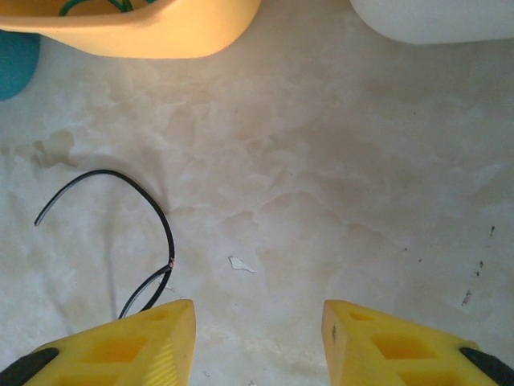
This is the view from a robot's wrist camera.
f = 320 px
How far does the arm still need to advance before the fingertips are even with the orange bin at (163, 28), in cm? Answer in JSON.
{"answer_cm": 8.5}
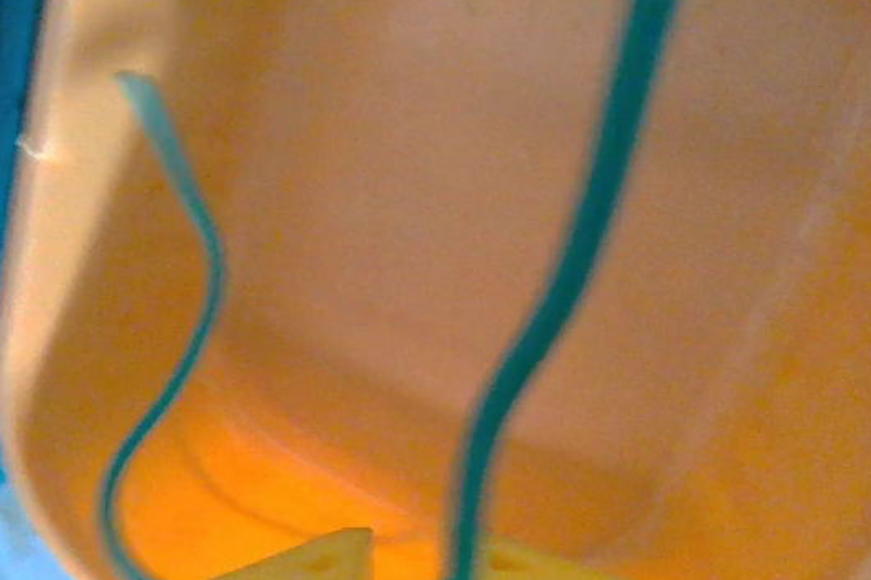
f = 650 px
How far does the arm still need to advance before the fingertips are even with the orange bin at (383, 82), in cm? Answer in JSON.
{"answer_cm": 10.3}
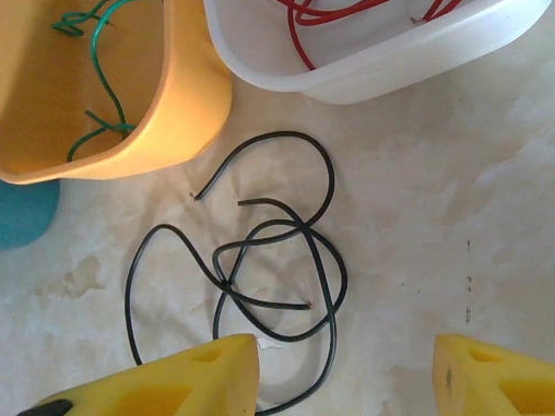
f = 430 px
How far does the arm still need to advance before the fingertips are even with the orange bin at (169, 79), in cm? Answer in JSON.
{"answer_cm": 13.8}
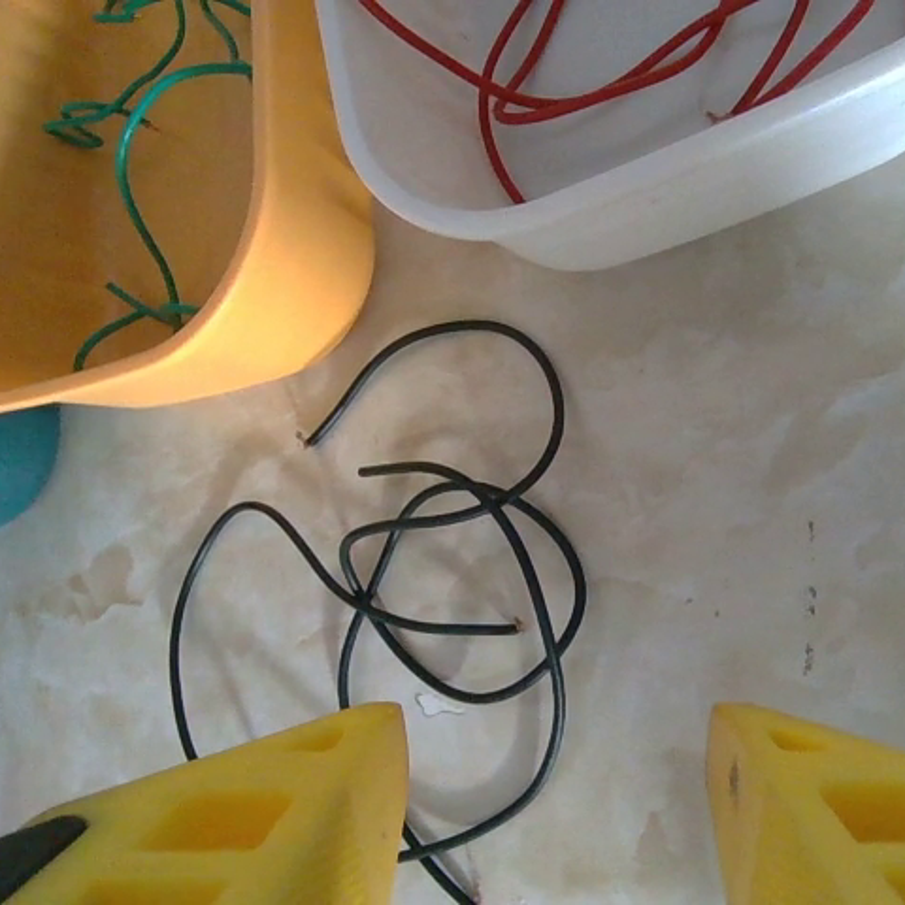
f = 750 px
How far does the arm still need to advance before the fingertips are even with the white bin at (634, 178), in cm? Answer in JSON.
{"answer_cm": 9.1}
